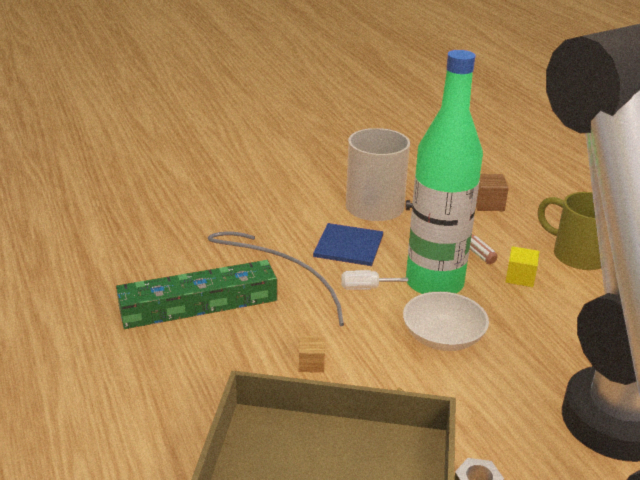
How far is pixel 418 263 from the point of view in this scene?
1005 mm

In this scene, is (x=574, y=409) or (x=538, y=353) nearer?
(x=574, y=409)

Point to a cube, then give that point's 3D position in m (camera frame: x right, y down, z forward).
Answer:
(492, 193), at (0.251, -0.068, 1.184)

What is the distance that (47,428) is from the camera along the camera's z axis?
2.681 feet

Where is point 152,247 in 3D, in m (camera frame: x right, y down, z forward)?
(-0.227, 0.010, 1.100)

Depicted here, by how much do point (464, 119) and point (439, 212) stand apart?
11.3cm

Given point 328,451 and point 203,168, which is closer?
point 328,451

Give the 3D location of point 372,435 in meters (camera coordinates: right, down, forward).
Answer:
(0.053, 0.196, 0.814)

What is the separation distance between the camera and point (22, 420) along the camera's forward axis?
2.710ft

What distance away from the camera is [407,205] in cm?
118.8

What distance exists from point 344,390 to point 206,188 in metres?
0.52

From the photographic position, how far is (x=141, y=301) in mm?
940

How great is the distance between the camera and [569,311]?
1.00 metres

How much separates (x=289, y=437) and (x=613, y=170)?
1.304ft

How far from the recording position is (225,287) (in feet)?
3.17

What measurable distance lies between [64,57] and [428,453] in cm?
125.9

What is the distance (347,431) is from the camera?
81.8cm

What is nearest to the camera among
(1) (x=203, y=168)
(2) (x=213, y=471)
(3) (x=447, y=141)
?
(2) (x=213, y=471)
